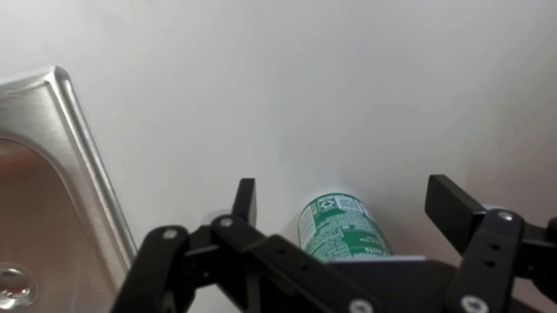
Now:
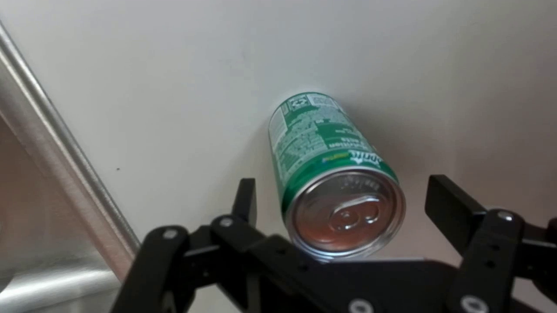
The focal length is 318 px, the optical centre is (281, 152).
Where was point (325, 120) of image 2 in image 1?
[351, 226]
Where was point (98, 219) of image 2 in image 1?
hidden
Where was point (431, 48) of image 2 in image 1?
[450, 158]
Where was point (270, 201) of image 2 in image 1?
hidden
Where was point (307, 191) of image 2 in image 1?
hidden
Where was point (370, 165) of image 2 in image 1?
hidden
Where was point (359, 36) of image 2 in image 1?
[382, 147]
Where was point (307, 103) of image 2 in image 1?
[334, 206]
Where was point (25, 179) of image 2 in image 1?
[77, 256]
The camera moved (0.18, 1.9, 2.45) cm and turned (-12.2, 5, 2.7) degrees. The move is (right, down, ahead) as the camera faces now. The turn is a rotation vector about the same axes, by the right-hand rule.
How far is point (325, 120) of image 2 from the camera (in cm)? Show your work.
In image 1: (351, 226)
Lens distortion: small
Without the rotation = (351, 226) rotated by (12.2, -5, -2.7) degrees = (323, 154)
Disparity in y = 154 - 120 = 34 px
Pixels from centre = 154 - 152 = 2 px
Depth = (focal length × move down - pixels from centre × move ahead) / disparity = (318 × 1.9 - 2 × 2.45) / 34 = (604.2 - 4.9) / 34 = 599.3 / 34 = 17.6 cm
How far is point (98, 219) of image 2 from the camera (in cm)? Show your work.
In image 1: hidden, so can't triangulate
Depth by eye ≈ 25.0 cm
